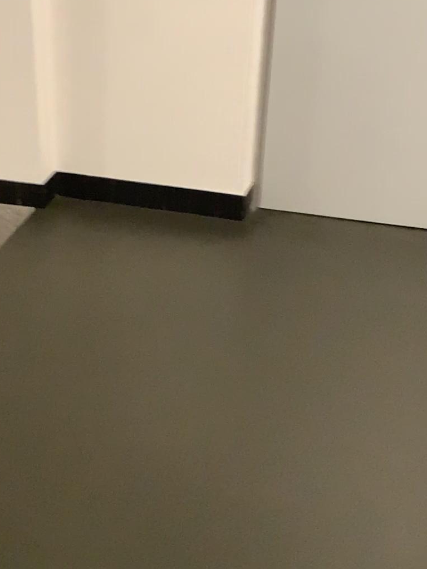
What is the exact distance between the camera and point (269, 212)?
3210 millimetres

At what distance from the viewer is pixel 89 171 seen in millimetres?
3217

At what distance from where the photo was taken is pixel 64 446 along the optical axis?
81.6 inches

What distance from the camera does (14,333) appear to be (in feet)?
8.10

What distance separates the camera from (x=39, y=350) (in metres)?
2.40

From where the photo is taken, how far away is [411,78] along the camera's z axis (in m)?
2.90

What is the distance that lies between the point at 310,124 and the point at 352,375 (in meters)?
1.04

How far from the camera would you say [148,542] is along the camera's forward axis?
1841 millimetres

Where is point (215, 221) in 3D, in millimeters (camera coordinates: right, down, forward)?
(4, -223, 3132)

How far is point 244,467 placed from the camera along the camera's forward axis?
2054 mm

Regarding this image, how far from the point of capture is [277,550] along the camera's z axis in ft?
6.06

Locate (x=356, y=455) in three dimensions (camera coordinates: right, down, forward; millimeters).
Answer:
(329, 392, 2113)

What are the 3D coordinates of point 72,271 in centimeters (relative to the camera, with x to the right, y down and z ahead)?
(-44, -4, 279)
